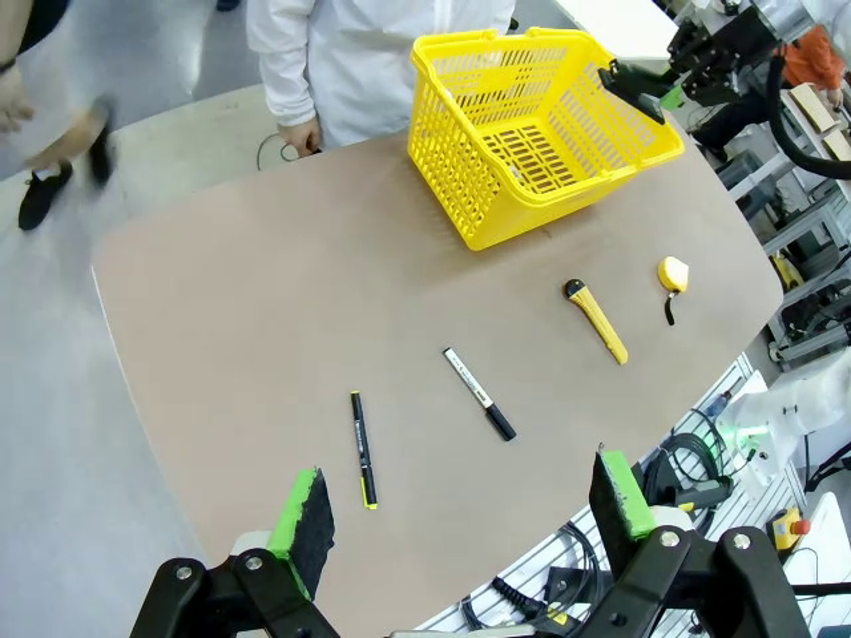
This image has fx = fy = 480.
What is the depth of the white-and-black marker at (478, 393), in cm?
59.1
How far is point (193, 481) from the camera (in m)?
0.460
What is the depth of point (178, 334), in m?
0.507
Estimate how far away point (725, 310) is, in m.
0.785
